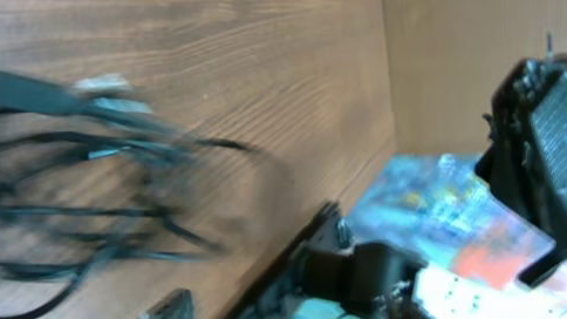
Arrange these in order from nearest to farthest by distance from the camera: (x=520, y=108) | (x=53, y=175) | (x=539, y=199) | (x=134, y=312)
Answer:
(x=520, y=108), (x=539, y=199), (x=53, y=175), (x=134, y=312)

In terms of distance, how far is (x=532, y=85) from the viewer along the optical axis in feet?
0.338

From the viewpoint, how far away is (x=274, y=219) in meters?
0.493

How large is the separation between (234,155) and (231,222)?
0.244 ft

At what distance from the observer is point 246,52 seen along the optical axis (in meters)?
0.447

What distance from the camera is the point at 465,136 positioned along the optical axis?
0.883m

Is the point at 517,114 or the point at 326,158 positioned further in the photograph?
the point at 326,158

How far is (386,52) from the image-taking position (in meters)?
0.877

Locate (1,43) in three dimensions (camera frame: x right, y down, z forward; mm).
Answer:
(-173, -71, 240)

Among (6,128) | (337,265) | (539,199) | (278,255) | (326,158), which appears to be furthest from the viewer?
(326,158)

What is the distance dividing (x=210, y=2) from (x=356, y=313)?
1.193 ft

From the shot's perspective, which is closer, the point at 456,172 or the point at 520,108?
the point at 520,108

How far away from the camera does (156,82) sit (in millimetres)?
338

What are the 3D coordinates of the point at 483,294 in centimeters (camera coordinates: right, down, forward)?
(22.2, 15.0, 40.8)

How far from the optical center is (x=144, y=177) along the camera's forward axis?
32.8cm

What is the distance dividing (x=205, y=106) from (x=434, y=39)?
64.5 cm

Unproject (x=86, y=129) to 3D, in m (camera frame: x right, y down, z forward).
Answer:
(-0.145, -0.022, 0.285)

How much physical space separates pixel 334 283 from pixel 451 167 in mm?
616

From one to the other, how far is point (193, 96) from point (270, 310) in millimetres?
254

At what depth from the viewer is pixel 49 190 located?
26.2 centimetres

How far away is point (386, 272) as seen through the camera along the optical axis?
409mm

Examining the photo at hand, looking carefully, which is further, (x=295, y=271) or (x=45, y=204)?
(x=295, y=271)

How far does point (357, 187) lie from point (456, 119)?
1.070 feet
